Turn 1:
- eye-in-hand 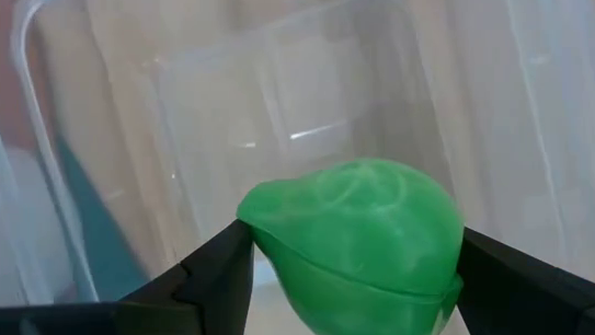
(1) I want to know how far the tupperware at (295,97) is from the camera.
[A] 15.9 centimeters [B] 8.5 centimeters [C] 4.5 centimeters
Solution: A
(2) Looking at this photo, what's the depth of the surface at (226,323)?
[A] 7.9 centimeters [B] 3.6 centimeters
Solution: A
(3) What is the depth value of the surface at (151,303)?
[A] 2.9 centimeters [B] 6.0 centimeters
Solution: B
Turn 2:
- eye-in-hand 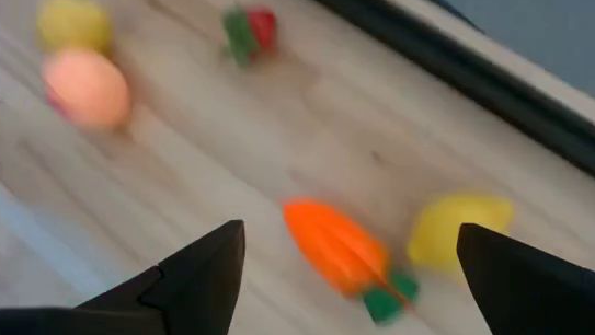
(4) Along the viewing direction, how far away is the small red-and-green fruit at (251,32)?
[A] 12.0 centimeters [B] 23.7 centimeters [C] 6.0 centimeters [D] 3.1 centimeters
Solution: B
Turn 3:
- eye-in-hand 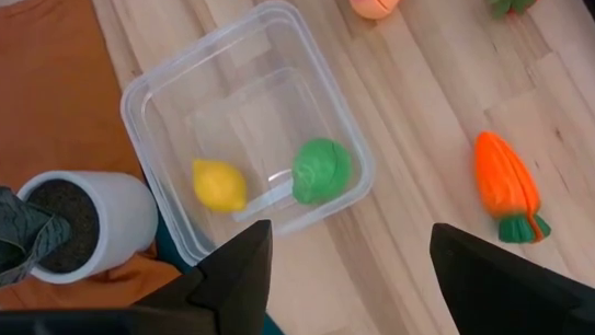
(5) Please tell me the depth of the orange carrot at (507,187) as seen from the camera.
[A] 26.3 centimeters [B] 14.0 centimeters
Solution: A
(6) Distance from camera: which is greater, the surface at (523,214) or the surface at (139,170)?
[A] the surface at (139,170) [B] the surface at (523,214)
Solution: A
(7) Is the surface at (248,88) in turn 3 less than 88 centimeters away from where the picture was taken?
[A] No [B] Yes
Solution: B
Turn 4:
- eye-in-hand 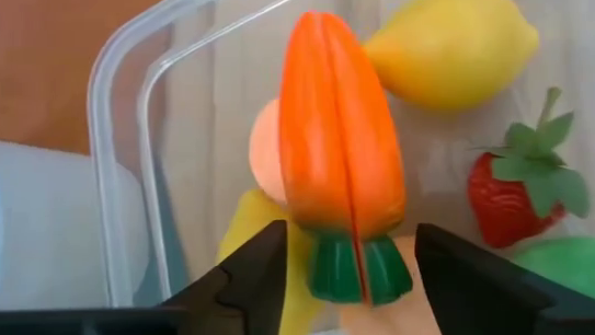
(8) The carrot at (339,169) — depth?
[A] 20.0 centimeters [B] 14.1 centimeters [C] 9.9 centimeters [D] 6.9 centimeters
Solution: C
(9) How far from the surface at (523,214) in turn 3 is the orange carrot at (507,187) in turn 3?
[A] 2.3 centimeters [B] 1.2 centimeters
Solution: A
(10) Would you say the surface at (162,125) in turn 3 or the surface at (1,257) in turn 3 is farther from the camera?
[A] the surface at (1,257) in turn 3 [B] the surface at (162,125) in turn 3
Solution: B
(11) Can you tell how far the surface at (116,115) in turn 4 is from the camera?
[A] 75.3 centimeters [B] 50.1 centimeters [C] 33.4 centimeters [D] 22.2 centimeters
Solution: D
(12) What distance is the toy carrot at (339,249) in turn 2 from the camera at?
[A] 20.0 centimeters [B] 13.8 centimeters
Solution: A
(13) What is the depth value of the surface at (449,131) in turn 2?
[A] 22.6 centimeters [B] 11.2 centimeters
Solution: A
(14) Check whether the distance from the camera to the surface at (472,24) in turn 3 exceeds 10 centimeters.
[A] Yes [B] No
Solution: A
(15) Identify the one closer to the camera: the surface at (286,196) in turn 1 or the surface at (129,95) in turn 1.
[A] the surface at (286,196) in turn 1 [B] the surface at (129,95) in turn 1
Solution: A
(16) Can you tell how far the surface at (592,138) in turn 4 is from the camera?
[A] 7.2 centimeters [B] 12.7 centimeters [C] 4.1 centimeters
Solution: B
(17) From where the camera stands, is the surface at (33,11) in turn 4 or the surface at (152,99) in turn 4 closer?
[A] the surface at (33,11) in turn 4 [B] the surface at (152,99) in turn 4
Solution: B
